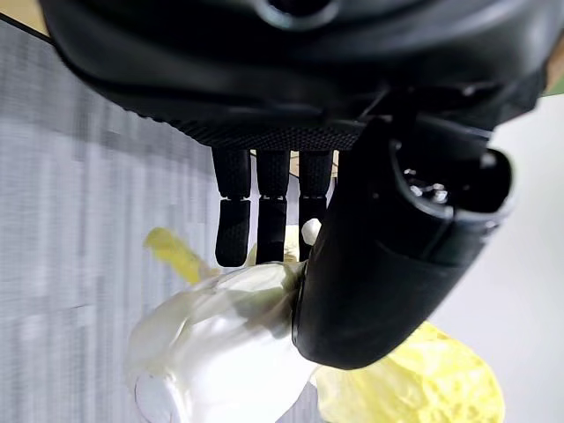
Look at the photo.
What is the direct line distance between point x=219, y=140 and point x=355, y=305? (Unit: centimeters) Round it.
7 centimeters
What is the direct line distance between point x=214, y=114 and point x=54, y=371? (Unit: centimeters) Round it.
98 centimeters
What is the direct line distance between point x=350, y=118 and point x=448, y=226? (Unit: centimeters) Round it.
3 centimeters
